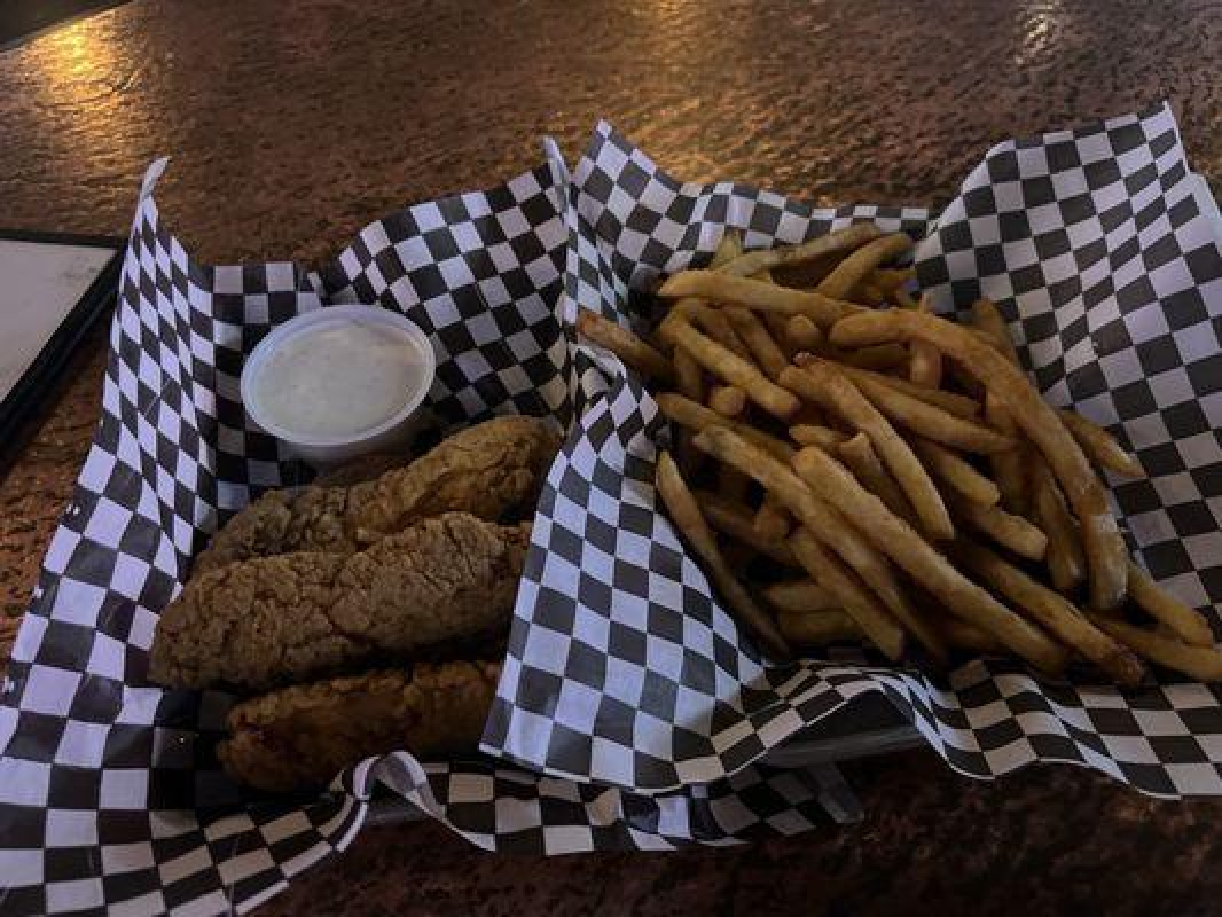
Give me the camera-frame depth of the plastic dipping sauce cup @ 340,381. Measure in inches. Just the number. 22.9
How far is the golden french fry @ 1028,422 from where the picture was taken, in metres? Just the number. 0.490
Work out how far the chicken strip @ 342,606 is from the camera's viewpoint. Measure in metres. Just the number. 0.480
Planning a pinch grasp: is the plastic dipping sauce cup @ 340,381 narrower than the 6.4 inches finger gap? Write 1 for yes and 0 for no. 1
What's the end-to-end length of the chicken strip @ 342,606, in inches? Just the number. 4.5
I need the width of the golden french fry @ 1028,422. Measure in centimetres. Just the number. 1.1
